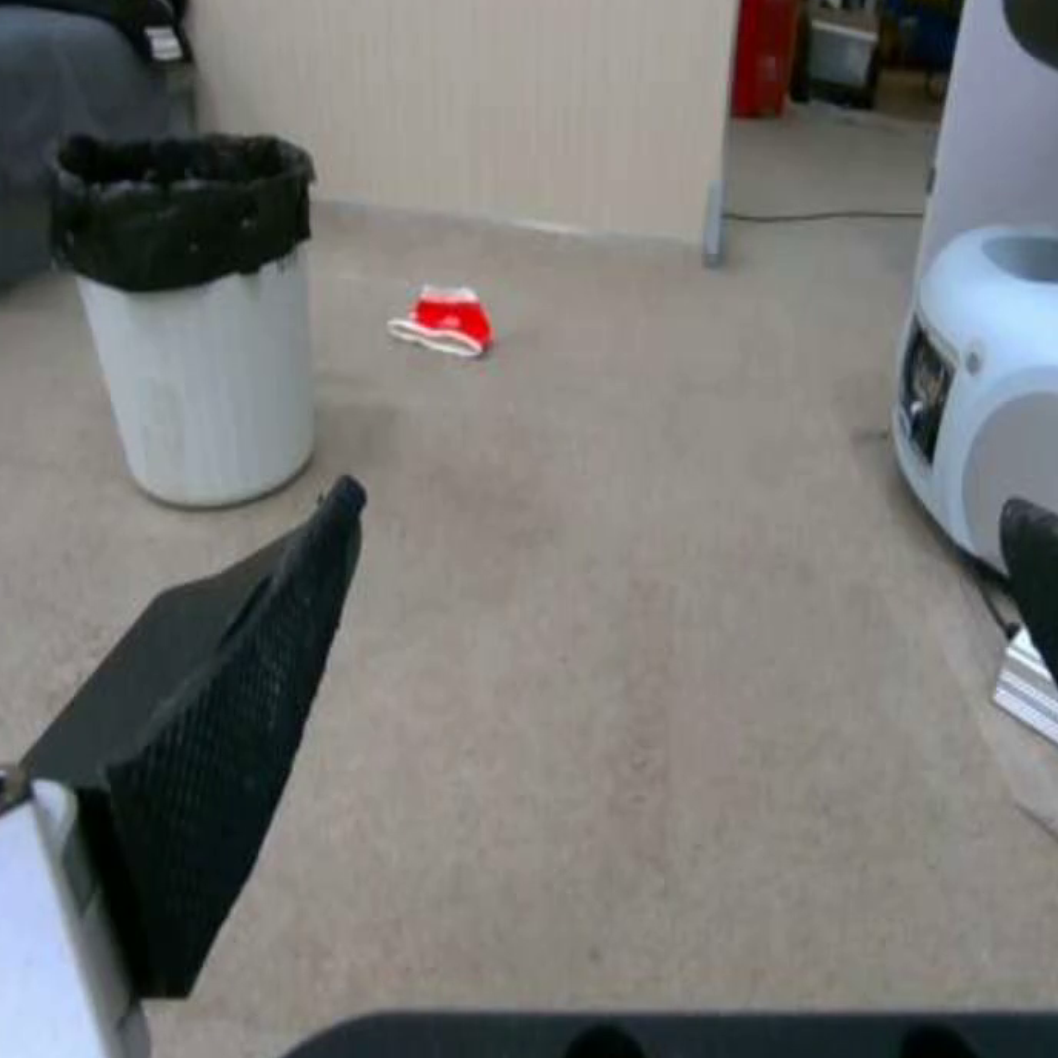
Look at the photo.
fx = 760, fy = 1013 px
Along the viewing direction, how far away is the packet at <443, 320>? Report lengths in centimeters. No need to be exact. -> Its depth is about 114 centimeters.
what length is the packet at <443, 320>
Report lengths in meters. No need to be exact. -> Roughly 0.13 meters.
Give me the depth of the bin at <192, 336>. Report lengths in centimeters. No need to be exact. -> It's roughly 71 centimeters from the lens.
